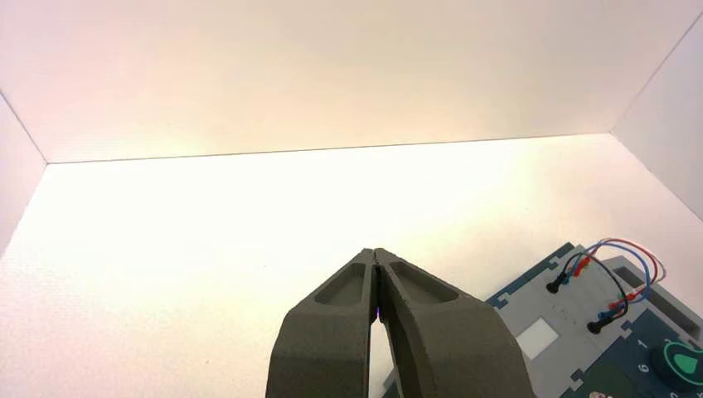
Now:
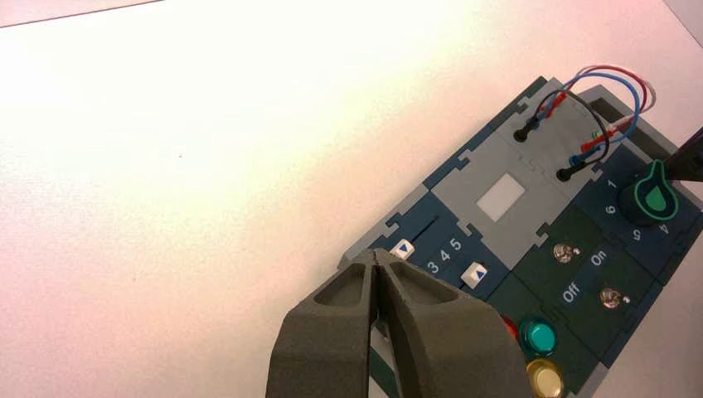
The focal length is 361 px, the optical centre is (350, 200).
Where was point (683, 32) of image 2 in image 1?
[698, 225]
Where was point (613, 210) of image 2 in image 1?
[647, 369]
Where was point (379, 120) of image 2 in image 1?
[429, 261]
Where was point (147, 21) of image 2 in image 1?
[260, 163]
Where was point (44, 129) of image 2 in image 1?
[169, 228]
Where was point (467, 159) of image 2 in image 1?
[505, 301]
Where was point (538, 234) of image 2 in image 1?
[573, 378]
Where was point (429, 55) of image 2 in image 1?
[472, 215]
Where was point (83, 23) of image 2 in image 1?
[216, 160]
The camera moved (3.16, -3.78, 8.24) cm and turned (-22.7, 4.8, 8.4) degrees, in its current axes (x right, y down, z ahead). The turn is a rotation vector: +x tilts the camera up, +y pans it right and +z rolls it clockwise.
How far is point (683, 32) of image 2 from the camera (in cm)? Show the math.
In image 1: (698, 225)
Lens distortion: small
With the camera's turn undone = (698, 225) rotated by (22.7, -4.8, -8.4) degrees = (658, 31)
Disparity in x = 658 - 683 = -25 px
Pixels from centre = 658 - 350 = 308 px
Depth = (focal length · move right - pixels from centre · move ahead) / disparity = (361 · 3.16 - 308 · 8.24) / (-25) = (1140.76 - 2537.92) / (-25) = -1397.16 / (-25) = 55.9 cm
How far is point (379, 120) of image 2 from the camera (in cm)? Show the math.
In image 1: (429, 261)
Lens distortion: small
With the camera's turn undone = (429, 261) rotated by (22.7, -4.8, -8.4) degrees = (396, 106)
Disparity in x = 396 - 379 = 17 px
Pixels from centre = 396 - 350 = 46 px
Depth = (focal length · move right - pixels from centre · move ahead) / disparity = (361 · 3.16 - 46 · 8.24) / 17 = (1140.76 - 379.04) / 17 = 761.72 / 17 = 44.8 cm
